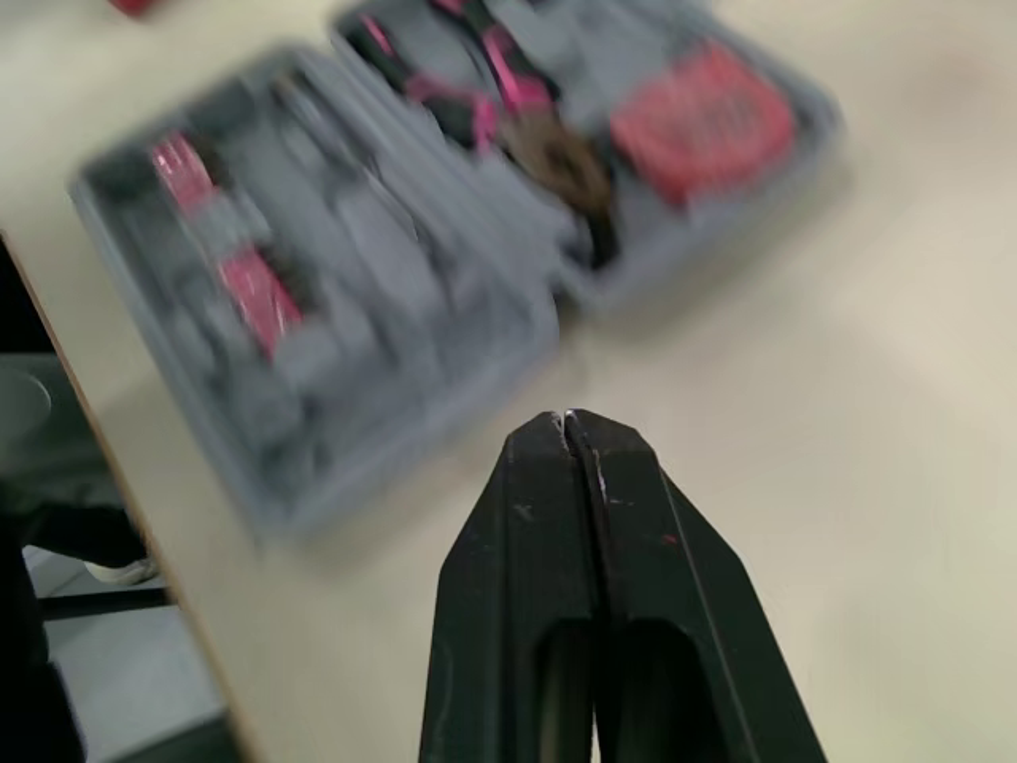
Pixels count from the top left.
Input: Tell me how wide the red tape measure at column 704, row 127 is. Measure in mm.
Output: 58 mm
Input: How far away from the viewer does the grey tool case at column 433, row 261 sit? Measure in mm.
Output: 223 mm
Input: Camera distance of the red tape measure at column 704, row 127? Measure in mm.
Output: 218 mm
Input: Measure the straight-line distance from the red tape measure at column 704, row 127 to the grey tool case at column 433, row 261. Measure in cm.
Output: 10.7 cm
